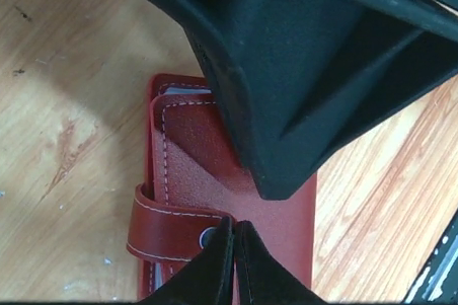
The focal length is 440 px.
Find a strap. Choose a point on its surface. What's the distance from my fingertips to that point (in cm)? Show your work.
Where the fingertips would meet: at (237, 225), depth ≈ 14.9 cm
Strap: at (167, 227), depth ≈ 14.5 cm
Ahead = object depth - fingertip depth = 14.5 - 14.9 = -0.4 cm
Right of the fingertips ≈ -2.3 cm
Down from the fingertips ≈ 0.0 cm
Distance = √(ahead² + right² + down²) = √((-0.4)² + (-2.3)² + 0.0²) = 2.3 cm
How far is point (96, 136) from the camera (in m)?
0.158
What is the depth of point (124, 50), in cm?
15.8
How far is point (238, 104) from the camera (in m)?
0.106
